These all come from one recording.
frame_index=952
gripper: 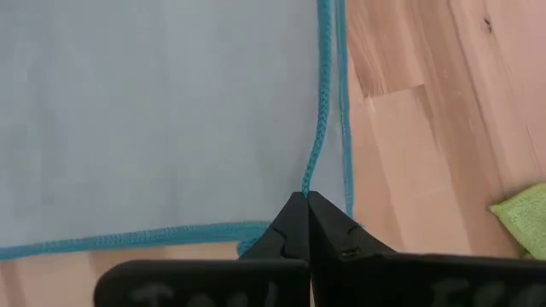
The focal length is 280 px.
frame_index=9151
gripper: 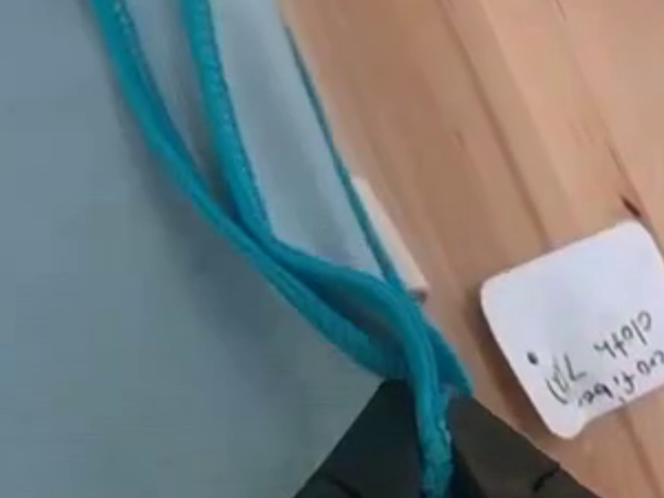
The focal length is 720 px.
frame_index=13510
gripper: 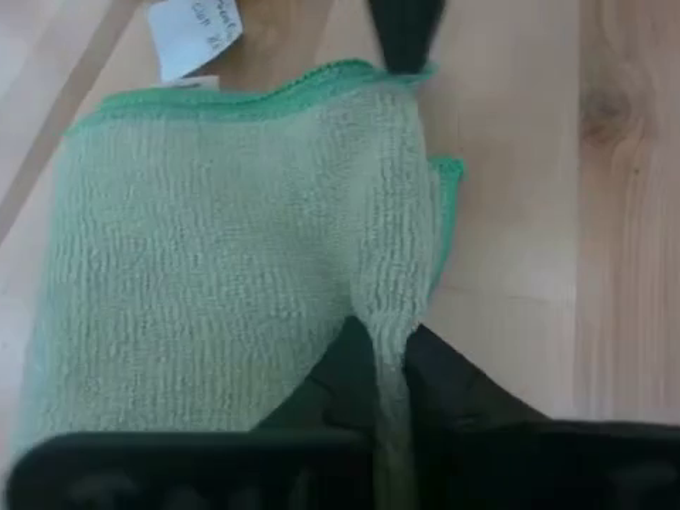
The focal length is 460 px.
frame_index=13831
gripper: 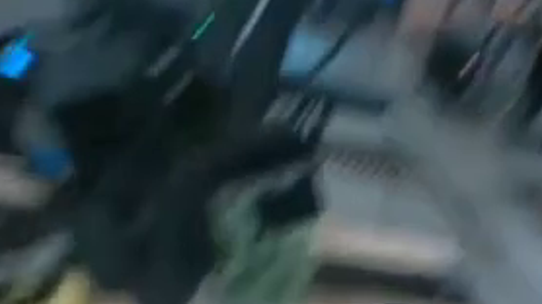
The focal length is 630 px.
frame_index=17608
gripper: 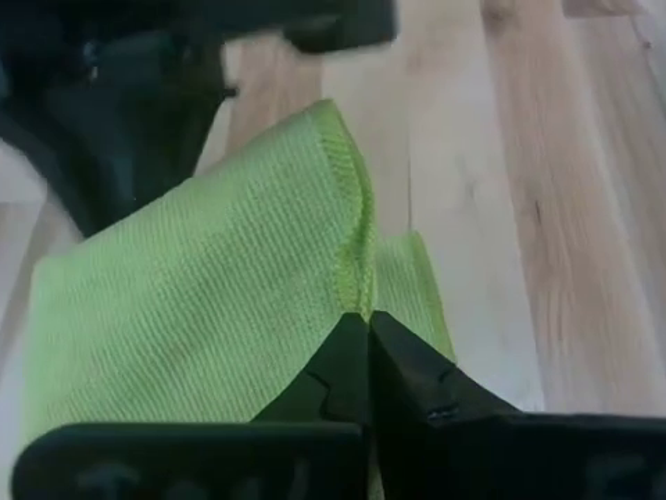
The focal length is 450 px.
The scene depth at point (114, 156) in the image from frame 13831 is 321 millimeters.
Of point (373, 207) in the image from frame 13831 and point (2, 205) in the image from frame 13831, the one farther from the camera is point (373, 207) in the image from frame 13831.
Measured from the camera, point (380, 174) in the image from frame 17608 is 208 millimeters away.
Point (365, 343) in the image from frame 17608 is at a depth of 88 millimeters.
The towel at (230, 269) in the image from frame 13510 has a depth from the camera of 119 millimeters.
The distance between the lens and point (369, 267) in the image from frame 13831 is 880 millimeters.
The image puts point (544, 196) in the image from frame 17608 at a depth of 198 millimeters.
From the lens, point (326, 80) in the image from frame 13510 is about 133 millimeters away.
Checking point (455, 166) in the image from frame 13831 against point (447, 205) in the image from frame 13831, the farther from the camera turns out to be point (455, 166) in the image from frame 13831.
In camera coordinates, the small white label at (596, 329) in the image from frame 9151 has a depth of 151 millimeters.
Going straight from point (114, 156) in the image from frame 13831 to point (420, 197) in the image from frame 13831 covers 3132 millimeters.
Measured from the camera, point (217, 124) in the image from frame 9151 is 140 millimeters away.
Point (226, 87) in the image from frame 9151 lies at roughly 144 millimeters from the camera.
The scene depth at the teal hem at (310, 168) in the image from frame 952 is 167 millimeters.
